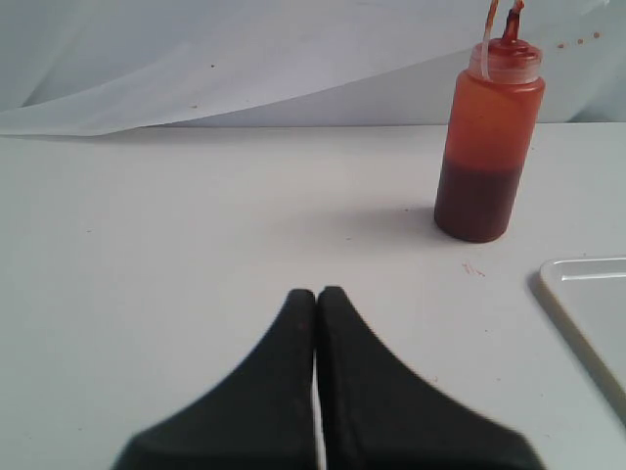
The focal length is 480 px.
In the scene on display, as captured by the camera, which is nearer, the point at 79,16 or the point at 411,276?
the point at 411,276

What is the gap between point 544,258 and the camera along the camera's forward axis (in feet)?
1.432

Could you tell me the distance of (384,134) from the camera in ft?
2.193

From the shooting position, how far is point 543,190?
0.536m

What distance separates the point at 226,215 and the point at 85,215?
0.472 ft

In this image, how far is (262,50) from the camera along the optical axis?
62.1 centimetres

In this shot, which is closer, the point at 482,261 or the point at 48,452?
the point at 48,452

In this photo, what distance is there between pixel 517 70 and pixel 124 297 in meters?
0.357

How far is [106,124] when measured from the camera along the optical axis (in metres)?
0.668

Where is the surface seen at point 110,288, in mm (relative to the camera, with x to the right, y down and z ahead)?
(-167, 62, 403)

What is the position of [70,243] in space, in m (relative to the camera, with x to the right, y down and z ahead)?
(-0.226, 0.028, 0.458)

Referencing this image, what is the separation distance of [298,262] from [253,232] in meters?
0.065

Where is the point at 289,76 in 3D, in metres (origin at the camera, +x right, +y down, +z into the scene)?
(-0.029, -0.181, 0.641)

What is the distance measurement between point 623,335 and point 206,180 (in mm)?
425

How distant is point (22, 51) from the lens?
62.6 cm

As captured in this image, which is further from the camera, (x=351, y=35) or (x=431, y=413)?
(x=351, y=35)

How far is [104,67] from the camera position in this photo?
636 mm

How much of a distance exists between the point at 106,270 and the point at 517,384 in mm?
337

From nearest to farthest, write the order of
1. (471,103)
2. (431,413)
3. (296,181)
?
(431,413) < (471,103) < (296,181)

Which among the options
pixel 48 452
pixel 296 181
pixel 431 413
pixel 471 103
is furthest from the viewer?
pixel 296 181

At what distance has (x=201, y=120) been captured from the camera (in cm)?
68.6

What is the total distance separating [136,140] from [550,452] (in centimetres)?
58.2

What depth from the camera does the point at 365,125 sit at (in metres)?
0.699
